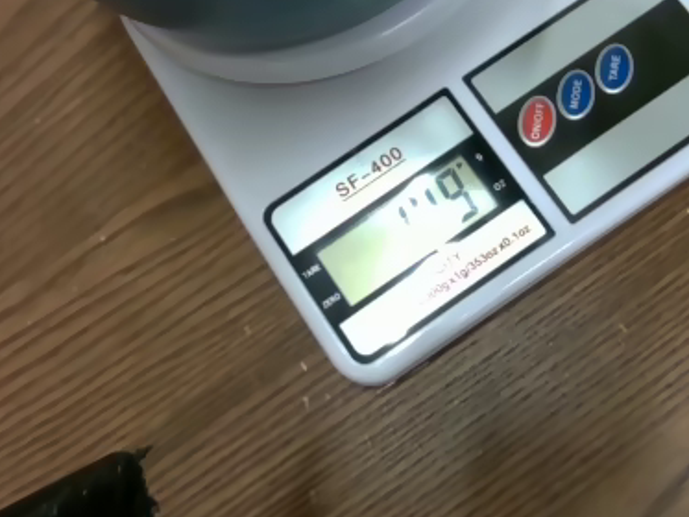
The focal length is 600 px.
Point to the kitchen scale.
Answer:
(645, 154)

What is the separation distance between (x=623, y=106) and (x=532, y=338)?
7.5 cm

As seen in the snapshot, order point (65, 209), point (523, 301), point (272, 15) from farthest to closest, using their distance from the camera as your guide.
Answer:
point (65, 209)
point (523, 301)
point (272, 15)

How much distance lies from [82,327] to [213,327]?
0.047 meters

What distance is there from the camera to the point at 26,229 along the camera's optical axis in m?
0.234

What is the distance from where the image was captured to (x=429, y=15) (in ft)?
0.575

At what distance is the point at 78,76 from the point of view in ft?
0.815

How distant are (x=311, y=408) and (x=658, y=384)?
0.104 meters

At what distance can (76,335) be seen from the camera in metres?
0.216

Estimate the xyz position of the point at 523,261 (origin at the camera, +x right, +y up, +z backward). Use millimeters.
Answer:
(51, -1, -166)

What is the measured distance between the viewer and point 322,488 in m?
0.179

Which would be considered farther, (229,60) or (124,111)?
(124,111)

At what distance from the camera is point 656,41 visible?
0.170 metres

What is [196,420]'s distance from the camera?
0.196 meters

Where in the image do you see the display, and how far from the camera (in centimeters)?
[423,220], 17.5 centimeters

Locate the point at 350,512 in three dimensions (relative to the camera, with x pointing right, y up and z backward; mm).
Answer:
(2, -74, -175)

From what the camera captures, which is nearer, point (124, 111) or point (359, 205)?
point (359, 205)

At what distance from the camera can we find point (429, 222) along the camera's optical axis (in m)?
0.174
